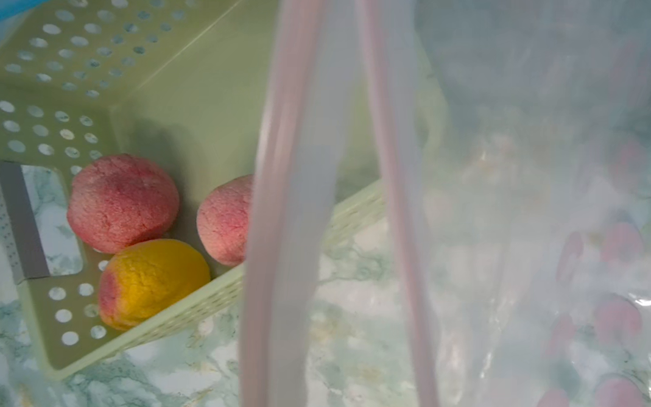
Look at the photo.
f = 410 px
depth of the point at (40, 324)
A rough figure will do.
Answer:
303 millimeters, roughly.
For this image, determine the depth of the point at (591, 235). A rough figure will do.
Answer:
About 202 millimeters.
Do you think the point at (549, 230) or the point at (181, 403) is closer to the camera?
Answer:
The point at (549, 230) is in front.
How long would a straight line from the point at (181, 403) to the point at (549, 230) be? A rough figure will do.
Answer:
Close to 304 millimeters.
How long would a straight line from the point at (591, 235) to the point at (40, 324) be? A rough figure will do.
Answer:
About 336 millimeters.
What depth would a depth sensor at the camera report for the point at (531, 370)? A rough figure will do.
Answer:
215 millimeters or so.
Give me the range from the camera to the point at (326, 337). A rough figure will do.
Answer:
It's roughly 290 millimeters from the lens.
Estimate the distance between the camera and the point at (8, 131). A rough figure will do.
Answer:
Approximately 369 millimeters.
